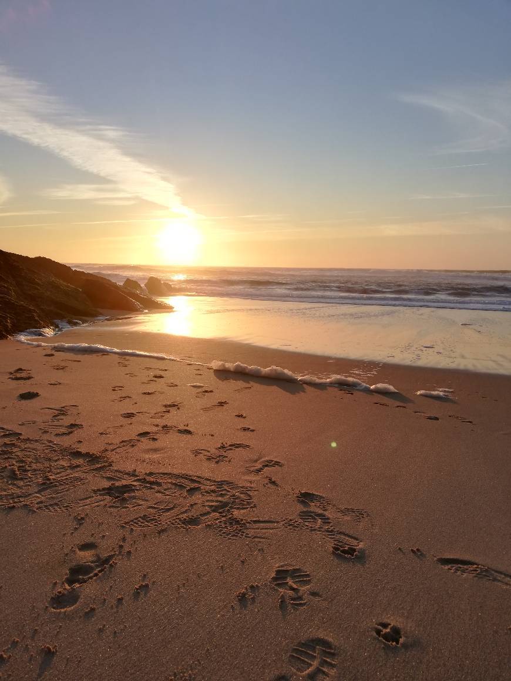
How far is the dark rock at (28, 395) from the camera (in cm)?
437.5
